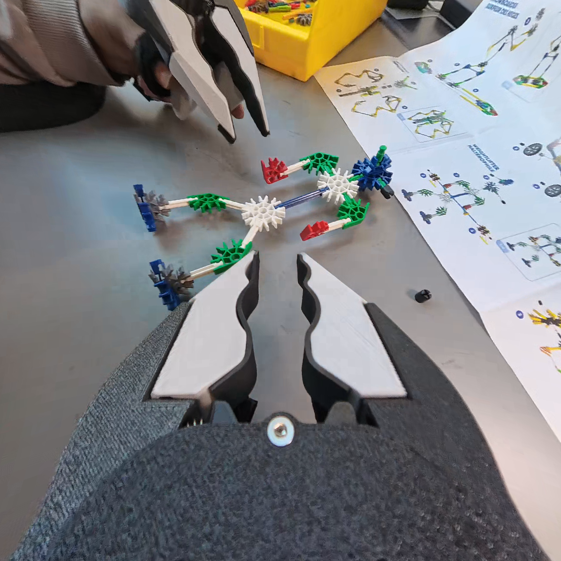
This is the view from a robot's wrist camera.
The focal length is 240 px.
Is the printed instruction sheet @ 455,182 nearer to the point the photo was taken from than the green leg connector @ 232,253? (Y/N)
N.
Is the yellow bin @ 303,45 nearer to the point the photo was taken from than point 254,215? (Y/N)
N.
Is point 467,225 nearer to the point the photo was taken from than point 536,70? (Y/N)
Y.
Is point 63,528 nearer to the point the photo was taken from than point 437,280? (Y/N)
Y.
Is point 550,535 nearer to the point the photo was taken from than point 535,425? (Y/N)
Y.
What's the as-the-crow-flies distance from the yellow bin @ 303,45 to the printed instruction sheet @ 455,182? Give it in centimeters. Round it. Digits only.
23
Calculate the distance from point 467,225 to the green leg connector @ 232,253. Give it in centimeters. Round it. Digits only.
23
